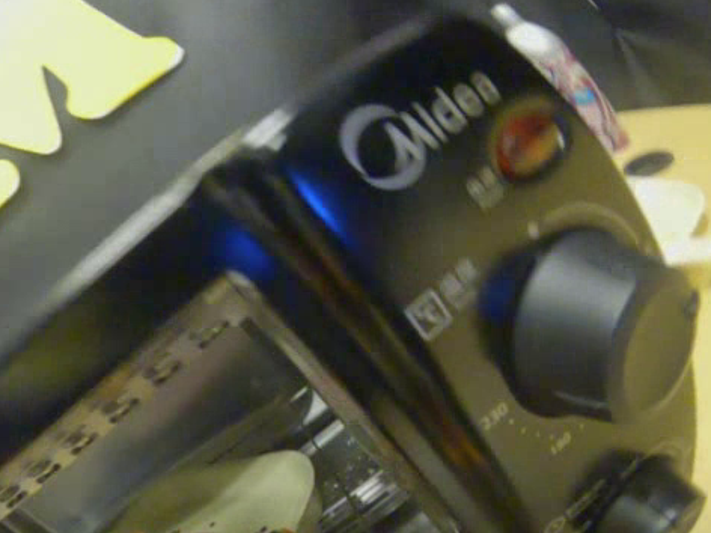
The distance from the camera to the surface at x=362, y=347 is 2.9 in.
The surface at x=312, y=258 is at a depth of 2.7 in.
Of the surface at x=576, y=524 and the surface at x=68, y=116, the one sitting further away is the surface at x=68, y=116.
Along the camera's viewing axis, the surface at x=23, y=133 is 16.2 in out.
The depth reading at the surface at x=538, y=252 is 3.1 in.
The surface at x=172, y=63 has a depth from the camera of 18.4 in.
